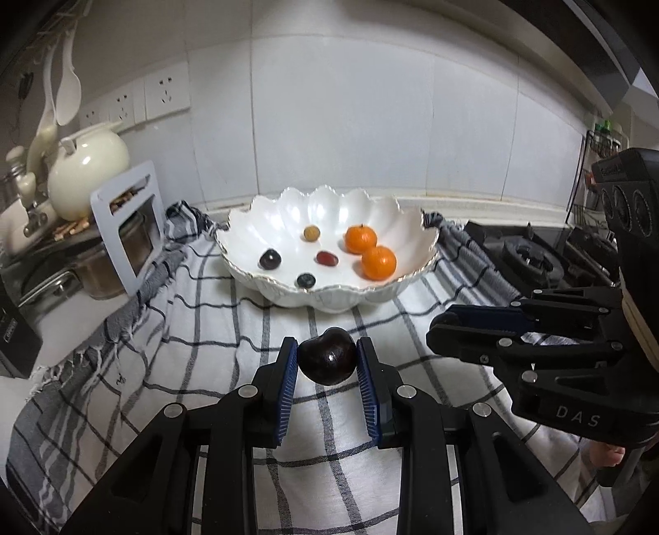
### I'd like the distance from the camera to the gas hob at (x=531, y=255). Tell me briefly.
Roughly 30.1 cm from the viewpoint.

### Checking: how far is the dark cherry at (x=328, y=361) from my camera right now? Tell me briefly.
10.9 cm, roughly.

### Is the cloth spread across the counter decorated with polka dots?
No, the cloth has a checked pattern rather than polka dots.

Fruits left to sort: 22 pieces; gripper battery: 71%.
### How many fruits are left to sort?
22 pieces

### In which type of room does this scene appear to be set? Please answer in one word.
Kitchen

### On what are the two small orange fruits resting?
The two small orange fruits are resting in the white scalloped bowl.

